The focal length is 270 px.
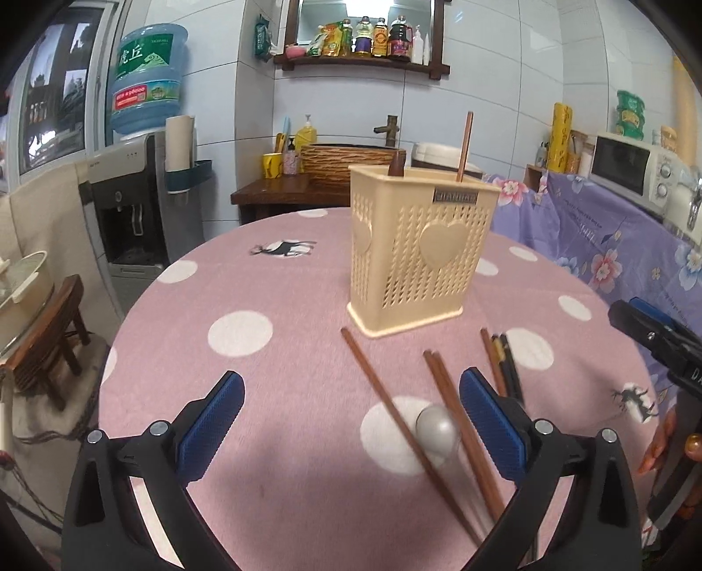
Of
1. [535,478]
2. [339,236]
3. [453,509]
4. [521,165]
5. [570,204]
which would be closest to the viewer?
[535,478]

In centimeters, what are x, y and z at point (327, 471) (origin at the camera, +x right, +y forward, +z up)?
(-1.7, 15.1, -11.8)

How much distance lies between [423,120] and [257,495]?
4.372ft

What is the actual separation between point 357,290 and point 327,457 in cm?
16.2

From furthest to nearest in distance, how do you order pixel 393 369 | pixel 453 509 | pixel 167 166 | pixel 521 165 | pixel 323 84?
1. pixel 521 165
2. pixel 323 84
3. pixel 167 166
4. pixel 393 369
5. pixel 453 509

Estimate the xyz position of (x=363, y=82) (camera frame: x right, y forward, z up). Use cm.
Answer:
(5.1, 92.1, 94.2)

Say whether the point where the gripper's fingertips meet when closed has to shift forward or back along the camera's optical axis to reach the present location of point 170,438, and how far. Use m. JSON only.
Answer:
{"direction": "back", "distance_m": 0.073}

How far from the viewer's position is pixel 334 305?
1.015 feet

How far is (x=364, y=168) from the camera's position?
0.23m

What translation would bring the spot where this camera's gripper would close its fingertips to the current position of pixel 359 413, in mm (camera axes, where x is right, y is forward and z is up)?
(6, 63, -56)

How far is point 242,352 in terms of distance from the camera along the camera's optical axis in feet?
0.77

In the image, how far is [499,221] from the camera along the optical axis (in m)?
0.75

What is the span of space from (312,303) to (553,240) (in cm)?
96.7

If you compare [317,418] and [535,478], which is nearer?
[535,478]

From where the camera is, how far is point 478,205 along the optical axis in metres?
0.22

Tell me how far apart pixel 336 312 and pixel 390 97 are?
3.708ft

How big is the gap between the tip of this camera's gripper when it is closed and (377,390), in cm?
9.4

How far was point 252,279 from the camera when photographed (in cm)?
34.6

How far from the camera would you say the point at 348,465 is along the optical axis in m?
0.16

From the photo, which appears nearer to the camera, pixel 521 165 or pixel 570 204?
pixel 570 204

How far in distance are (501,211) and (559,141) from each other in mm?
620

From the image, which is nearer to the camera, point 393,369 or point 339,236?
point 393,369

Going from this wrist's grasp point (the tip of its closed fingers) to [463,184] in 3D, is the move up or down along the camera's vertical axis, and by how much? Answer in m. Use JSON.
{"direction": "up", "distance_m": 0.128}

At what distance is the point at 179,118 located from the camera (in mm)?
502

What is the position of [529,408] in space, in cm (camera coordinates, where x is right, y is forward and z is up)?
(16.2, 19.0, -10.3)

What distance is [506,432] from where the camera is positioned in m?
0.07

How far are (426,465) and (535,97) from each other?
1589 millimetres
